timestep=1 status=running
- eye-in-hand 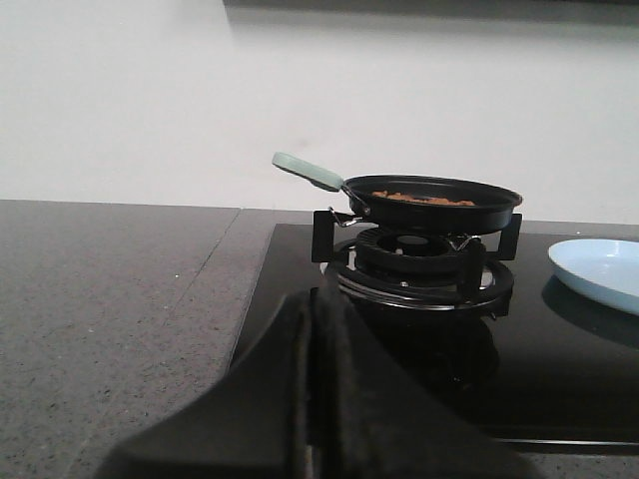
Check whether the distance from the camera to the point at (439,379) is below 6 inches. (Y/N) N.
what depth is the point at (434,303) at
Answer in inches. 15.9 inches.
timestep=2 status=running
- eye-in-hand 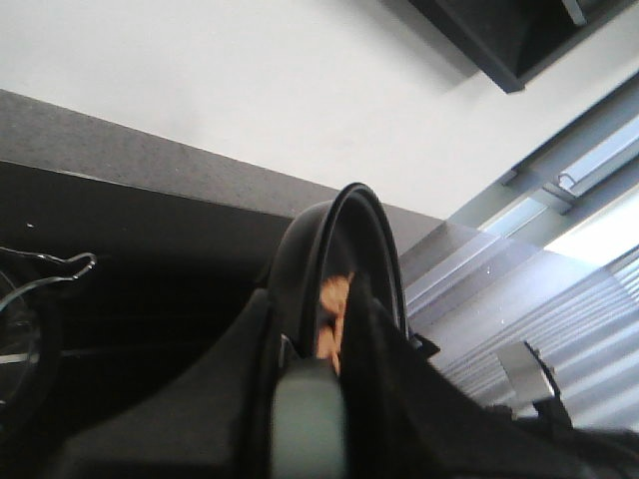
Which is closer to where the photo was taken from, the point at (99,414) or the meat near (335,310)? The meat near (335,310).
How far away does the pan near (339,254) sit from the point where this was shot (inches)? 11.3 inches.
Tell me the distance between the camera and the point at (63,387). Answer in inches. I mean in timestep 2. 13.3 inches.
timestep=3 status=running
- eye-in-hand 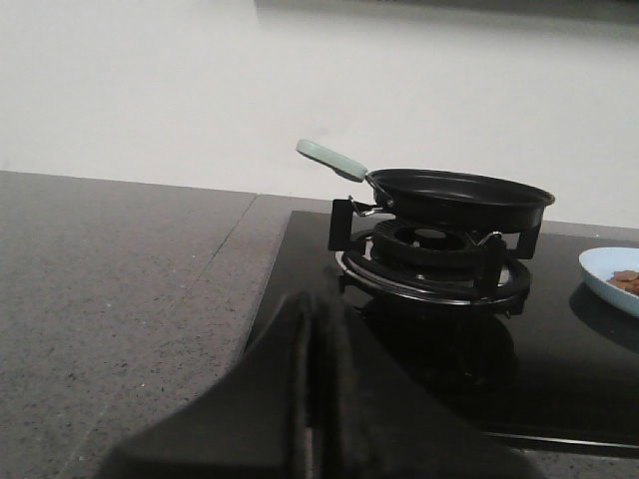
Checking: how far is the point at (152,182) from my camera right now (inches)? 29.5 inches.
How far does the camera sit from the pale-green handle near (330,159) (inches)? 15.6 inches.
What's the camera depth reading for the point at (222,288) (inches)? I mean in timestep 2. 19.8 inches.
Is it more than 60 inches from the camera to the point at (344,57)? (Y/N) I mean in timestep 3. N.
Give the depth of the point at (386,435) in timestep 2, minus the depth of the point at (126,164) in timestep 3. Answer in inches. -26.3 inches.
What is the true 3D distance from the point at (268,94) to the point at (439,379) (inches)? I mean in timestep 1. 19.9 inches.
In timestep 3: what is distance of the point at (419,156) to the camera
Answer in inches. 28.7 inches.
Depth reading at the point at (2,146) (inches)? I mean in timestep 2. 17.3 inches.
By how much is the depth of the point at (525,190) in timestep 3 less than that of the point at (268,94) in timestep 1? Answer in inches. 8.9 inches.
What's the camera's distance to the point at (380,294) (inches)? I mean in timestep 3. 16.3 inches.
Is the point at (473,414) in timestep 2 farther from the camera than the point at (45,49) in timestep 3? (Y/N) N.
